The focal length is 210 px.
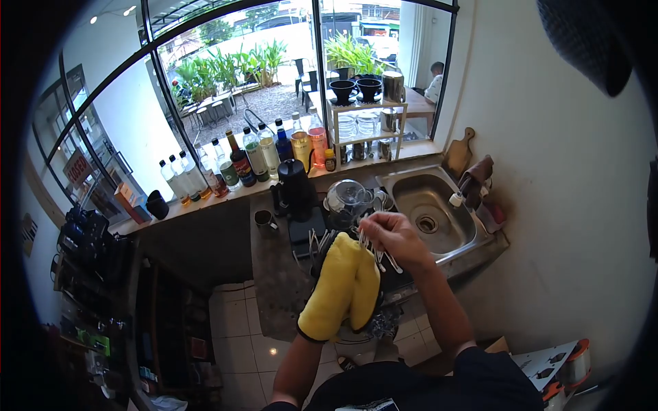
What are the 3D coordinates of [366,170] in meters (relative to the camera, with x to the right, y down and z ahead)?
(0.113, -0.173, 0.961)

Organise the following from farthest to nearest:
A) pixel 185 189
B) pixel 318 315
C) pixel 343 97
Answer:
pixel 185 189 > pixel 343 97 > pixel 318 315

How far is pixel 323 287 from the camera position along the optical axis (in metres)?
0.324

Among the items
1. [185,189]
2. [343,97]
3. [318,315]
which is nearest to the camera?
[318,315]

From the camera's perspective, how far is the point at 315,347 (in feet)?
1.057

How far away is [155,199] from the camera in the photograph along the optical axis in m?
0.749

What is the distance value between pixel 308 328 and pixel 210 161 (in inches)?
86.57

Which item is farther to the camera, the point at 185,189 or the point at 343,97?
the point at 185,189

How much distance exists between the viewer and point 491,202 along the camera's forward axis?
0.734 metres

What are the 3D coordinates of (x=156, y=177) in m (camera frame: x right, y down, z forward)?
(-2.332, -0.381, 1.844)

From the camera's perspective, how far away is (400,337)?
1.158m

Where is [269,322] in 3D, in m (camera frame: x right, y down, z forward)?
(-0.226, 0.356, 0.560)

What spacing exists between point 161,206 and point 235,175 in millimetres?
475

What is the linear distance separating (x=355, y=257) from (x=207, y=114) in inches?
168.33

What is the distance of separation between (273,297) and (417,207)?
0.772 m

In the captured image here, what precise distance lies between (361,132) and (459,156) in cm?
48.1

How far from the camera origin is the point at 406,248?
12.55 inches

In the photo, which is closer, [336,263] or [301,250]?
[336,263]

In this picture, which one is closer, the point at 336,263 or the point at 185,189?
the point at 336,263

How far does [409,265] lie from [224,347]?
1520 mm

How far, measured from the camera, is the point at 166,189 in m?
2.017

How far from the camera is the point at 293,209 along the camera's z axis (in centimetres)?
86.5

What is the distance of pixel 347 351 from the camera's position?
1.265 meters
